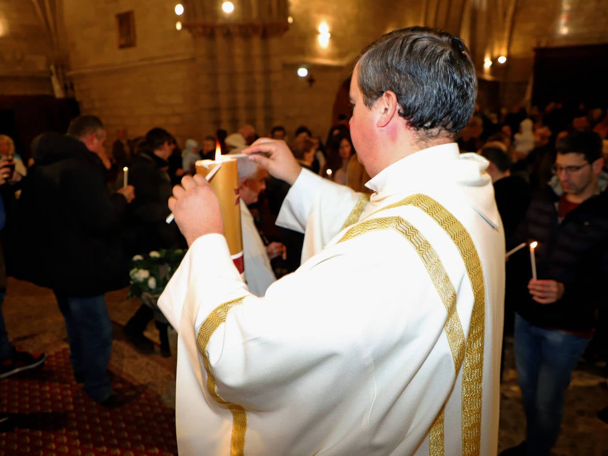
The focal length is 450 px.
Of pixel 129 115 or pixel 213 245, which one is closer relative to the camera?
pixel 213 245

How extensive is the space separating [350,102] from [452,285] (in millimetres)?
529

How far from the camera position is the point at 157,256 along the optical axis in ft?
8.85

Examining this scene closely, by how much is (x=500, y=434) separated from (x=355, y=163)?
1.90 metres

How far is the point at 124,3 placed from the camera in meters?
10.1

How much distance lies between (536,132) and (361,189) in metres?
5.68

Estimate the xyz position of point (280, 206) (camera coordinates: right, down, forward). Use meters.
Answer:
(-0.20, -0.19, 3.84)

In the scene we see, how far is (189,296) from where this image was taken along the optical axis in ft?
3.43

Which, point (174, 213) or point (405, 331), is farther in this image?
point (174, 213)

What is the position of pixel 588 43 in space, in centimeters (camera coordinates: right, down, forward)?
(858, -557, 1343)

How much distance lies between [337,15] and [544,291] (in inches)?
360

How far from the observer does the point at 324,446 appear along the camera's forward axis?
36.5 inches

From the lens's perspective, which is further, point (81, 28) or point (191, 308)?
point (81, 28)

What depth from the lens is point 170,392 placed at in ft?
10.4

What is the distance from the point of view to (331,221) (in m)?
1.72

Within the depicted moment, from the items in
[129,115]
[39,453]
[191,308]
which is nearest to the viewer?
[191,308]

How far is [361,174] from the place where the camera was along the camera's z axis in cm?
268

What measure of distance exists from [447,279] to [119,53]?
37.8ft

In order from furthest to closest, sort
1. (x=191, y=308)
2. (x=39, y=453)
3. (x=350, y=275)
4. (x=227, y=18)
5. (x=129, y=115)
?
(x=129, y=115) > (x=227, y=18) > (x=39, y=453) > (x=191, y=308) > (x=350, y=275)

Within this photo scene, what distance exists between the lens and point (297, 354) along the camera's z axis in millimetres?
833

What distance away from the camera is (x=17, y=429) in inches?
108

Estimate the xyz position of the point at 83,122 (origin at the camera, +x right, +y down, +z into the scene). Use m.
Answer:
(-1.43, -0.69, 2.93)

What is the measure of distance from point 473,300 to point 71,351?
9.87ft
